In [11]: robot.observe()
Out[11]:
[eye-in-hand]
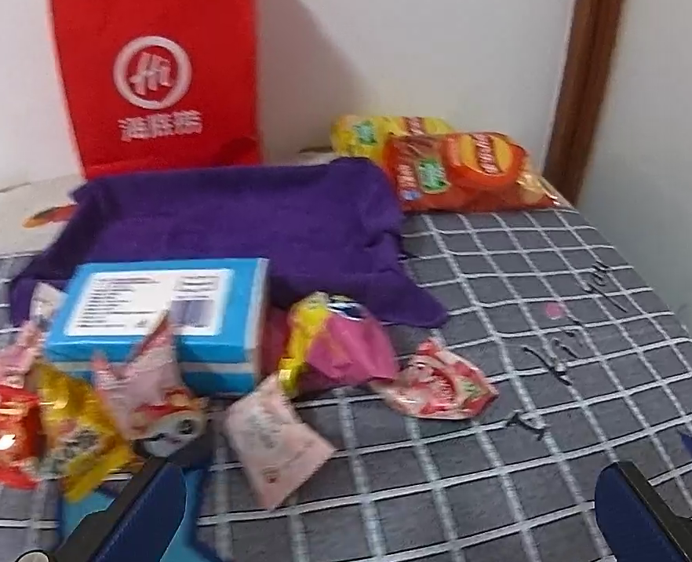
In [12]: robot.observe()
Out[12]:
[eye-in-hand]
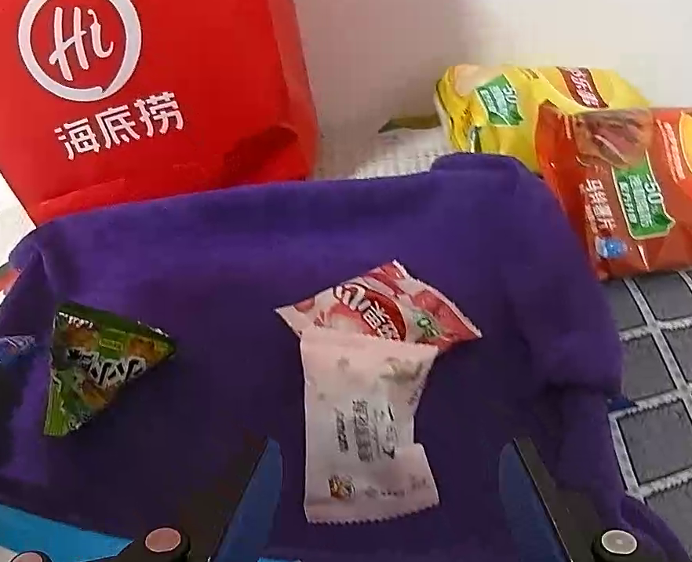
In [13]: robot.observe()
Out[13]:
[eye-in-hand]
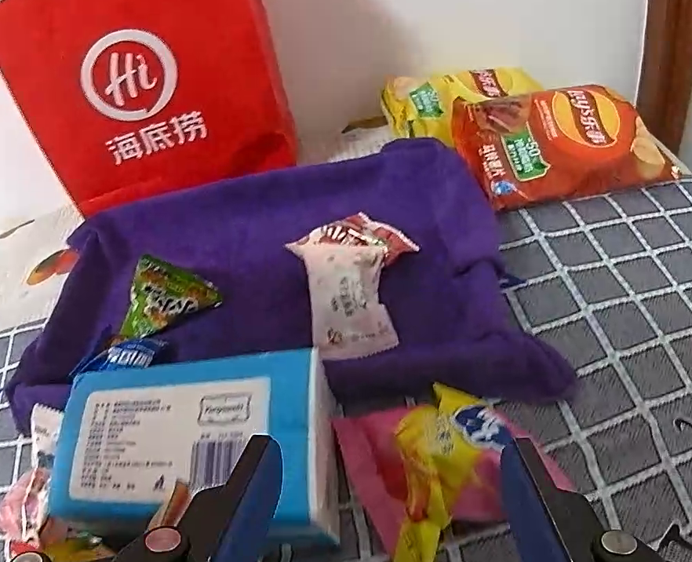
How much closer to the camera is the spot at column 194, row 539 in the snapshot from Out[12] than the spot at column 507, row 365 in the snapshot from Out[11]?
27.3 centimeters
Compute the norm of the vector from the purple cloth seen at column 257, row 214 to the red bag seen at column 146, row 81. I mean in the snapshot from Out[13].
Around 15.3 centimeters
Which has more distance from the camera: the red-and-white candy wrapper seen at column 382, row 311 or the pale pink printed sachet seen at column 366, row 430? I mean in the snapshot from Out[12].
The red-and-white candy wrapper
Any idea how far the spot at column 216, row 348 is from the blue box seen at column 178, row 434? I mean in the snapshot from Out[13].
Around 11.0 centimeters
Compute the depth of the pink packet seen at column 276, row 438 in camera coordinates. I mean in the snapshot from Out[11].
Around 26.9 centimeters
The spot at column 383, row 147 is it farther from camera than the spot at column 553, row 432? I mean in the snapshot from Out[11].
Yes
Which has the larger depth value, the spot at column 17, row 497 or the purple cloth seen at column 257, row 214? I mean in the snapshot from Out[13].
The purple cloth seen at column 257, row 214
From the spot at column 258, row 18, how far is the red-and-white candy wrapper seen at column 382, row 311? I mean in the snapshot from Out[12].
Around 17.0 centimeters
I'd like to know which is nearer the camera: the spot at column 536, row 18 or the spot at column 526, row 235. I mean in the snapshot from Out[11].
The spot at column 526, row 235
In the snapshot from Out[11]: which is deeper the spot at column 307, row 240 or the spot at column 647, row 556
The spot at column 307, row 240
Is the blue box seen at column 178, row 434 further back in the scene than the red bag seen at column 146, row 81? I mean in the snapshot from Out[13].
No
